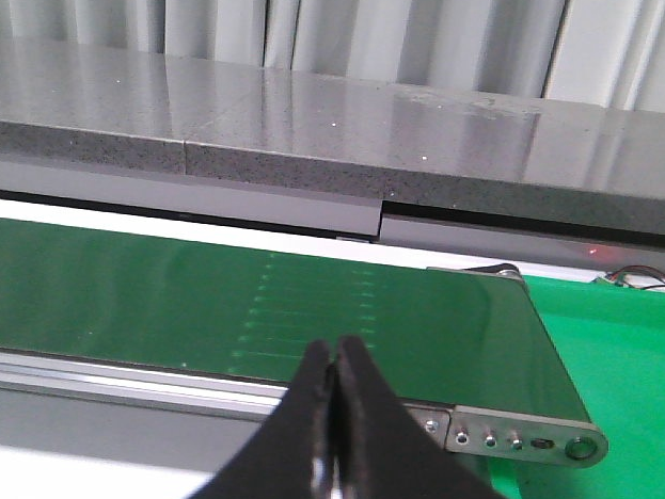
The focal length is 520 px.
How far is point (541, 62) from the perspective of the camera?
1.096 metres

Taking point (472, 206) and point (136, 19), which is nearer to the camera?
point (472, 206)

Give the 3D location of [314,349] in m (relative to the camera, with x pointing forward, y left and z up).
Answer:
(0.107, 0.004, -0.020)

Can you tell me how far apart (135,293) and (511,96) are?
0.958 metres

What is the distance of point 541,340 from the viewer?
1.122 ft

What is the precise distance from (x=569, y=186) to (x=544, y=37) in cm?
65.6

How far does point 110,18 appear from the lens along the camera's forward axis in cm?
111.1

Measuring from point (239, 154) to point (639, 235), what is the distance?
1.480 ft

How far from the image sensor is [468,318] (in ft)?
1.170

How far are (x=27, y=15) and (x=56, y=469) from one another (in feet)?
3.675

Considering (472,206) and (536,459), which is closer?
(536,459)

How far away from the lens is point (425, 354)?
31.6cm

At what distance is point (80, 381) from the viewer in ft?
0.940

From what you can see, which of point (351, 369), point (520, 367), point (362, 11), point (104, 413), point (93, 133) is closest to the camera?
point (351, 369)

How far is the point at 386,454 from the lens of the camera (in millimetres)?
71

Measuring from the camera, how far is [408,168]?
56.0 centimetres

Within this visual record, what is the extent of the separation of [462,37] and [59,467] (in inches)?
41.45

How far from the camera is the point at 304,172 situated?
0.564 meters

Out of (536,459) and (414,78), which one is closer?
(536,459)

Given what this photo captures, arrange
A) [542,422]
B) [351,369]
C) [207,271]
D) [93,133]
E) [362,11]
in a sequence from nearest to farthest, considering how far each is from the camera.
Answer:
[351,369] < [542,422] < [207,271] < [93,133] < [362,11]

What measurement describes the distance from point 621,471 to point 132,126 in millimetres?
552

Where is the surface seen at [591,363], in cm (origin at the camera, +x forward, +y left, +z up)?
(43.9, -21.3, -9.3)

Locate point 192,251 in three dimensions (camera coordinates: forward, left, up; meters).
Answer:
(0.400, 0.106, -0.001)
